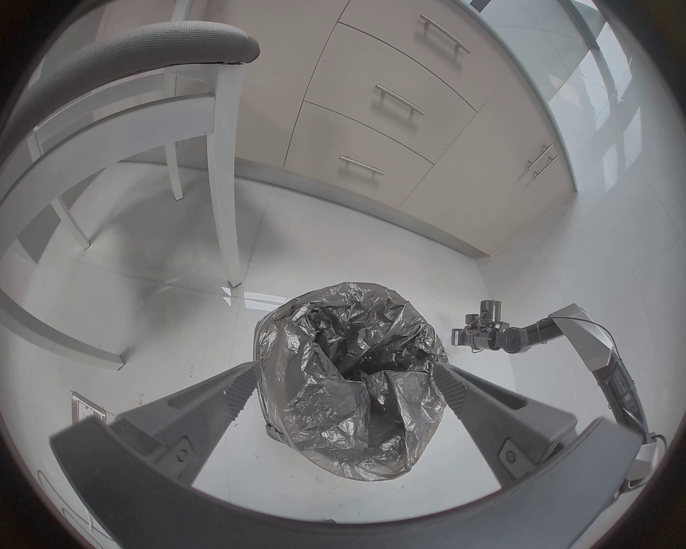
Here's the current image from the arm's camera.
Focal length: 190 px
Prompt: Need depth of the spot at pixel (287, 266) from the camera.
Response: The depth of the spot at pixel (287, 266) is 50.0 cm.

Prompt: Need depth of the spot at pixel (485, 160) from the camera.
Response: The depth of the spot at pixel (485, 160) is 48.2 cm.

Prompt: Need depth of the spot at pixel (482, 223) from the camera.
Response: The depth of the spot at pixel (482, 223) is 75.0 cm.

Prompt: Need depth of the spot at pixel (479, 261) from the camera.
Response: The depth of the spot at pixel (479, 261) is 106.2 cm.

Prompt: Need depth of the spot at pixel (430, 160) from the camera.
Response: The depth of the spot at pixel (430, 160) is 51.5 cm.

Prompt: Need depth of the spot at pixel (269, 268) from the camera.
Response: The depth of the spot at pixel (269, 268) is 47.3 cm.

